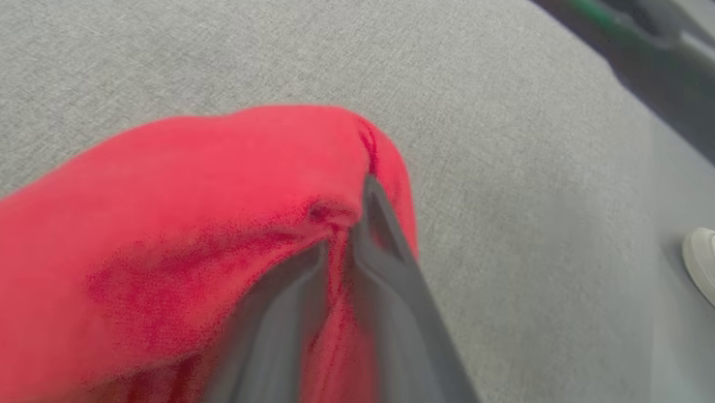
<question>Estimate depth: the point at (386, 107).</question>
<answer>~0.269 meters</answer>
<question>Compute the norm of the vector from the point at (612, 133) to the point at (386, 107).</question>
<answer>~0.165 meters</answer>
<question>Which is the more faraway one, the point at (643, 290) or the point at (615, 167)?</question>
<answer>The point at (615, 167)</answer>
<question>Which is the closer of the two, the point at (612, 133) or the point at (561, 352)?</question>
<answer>The point at (561, 352)</answer>
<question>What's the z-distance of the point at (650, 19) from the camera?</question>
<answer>~0.087 meters</answer>
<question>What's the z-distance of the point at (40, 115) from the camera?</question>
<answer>~0.207 meters</answer>
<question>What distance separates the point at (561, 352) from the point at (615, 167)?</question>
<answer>~0.140 meters</answer>
